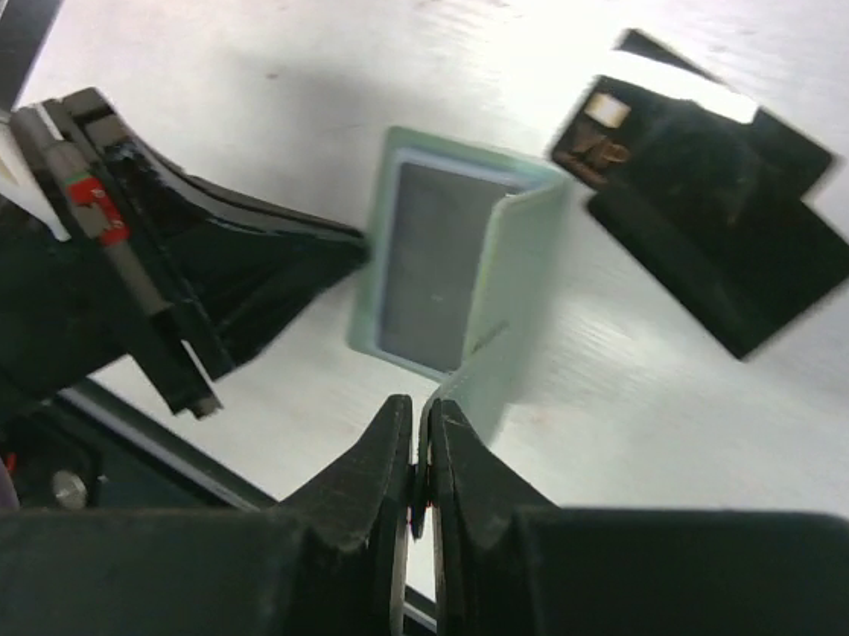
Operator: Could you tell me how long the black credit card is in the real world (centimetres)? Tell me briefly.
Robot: Best guess, 11.1 cm.
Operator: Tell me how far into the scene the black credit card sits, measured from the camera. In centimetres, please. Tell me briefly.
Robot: 21.4 cm or so.
